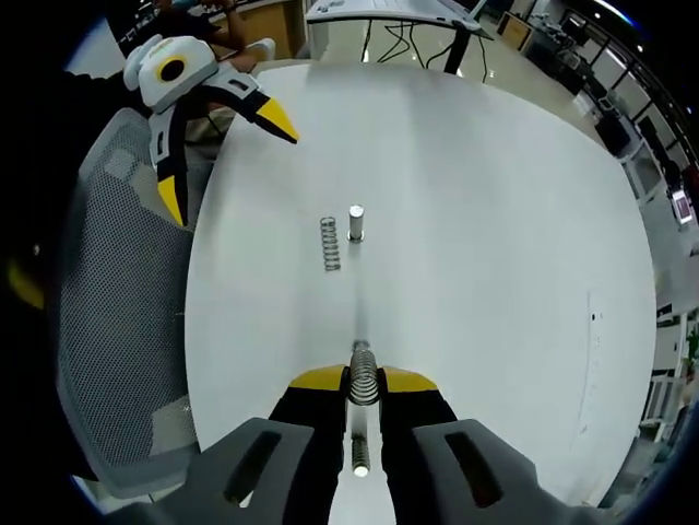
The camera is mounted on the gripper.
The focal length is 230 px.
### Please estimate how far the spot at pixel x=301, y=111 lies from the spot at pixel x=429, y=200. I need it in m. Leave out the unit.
0.229

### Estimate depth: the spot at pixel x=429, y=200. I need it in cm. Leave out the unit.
24.9

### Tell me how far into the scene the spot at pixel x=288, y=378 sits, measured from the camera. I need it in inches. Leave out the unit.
7.9

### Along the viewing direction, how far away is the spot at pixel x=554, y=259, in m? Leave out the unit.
0.240

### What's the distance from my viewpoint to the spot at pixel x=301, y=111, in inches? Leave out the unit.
11.0

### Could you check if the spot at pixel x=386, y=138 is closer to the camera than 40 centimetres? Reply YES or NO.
YES

